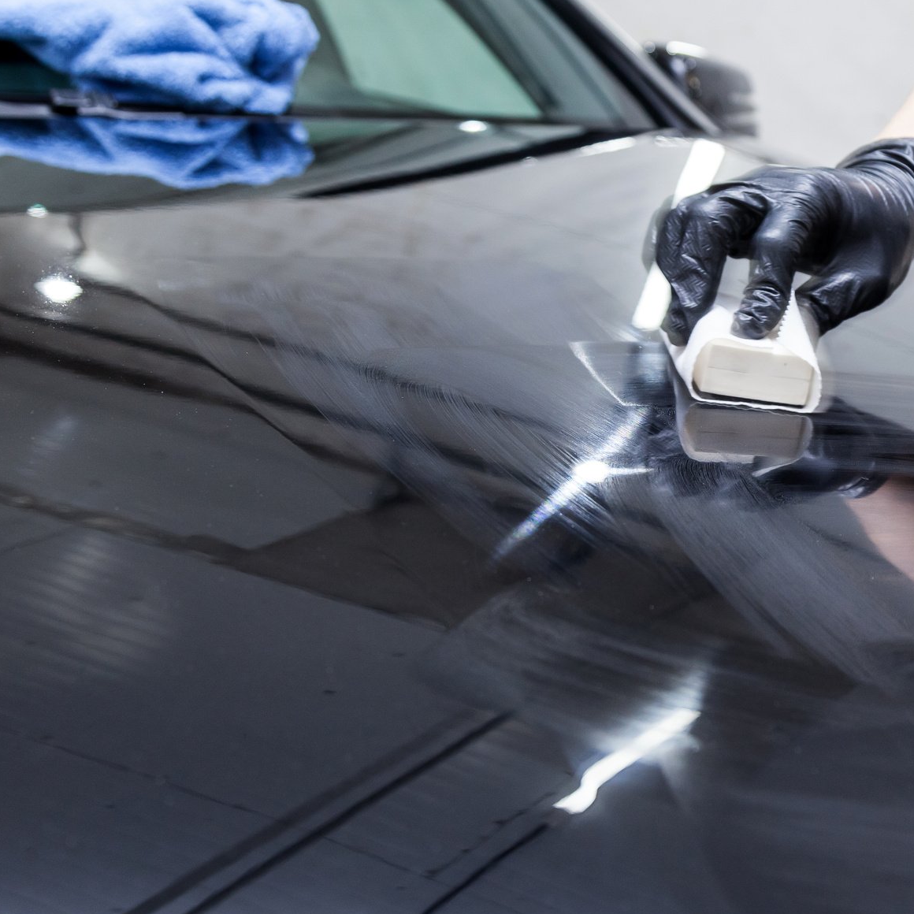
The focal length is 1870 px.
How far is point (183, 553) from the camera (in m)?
0.713
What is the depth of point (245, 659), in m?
0.669
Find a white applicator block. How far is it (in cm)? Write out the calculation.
Position in the image: (751, 364)
Edge pixels: (669, 348), (819, 373)
Apparent span = √((819 − 669)² + (373 − 348)²) = 152 px
Physical span ≈ 7.2 cm
Depth = focal length × physical span ÷ apparent span = 1870 × 7.2 ÷ 152 = 88.6 cm
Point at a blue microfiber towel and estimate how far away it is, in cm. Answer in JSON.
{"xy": [136, 35], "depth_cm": 127.2}
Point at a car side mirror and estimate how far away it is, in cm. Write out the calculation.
Position in the image: (710, 84)
Edge pixels: (644, 43), (758, 125)
Apparent span = √((758 − 644)² + (125 − 43)²) = 140 px
Physical span ≈ 12.7 cm
Depth = focal length × physical span ÷ apparent span = 1870 × 12.7 ÷ 140 = 169.6 cm
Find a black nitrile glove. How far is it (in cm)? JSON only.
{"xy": [808, 236], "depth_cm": 101.2}
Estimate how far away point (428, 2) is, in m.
1.624
